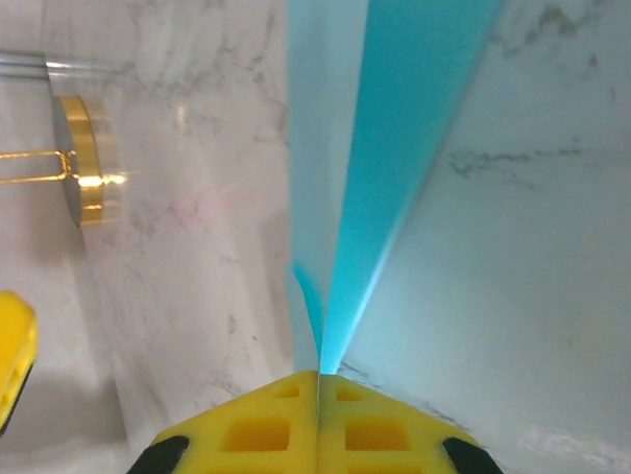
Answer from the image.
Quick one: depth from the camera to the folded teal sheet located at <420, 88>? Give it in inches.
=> approx. 4.3 inches
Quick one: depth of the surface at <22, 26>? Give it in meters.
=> approx. 0.578 meters
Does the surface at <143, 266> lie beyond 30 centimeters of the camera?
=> yep
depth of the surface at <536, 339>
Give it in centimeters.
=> approx. 9.6 centimeters
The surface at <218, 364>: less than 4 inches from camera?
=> nope
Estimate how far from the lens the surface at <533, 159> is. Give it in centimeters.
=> approx. 8.9 centimeters
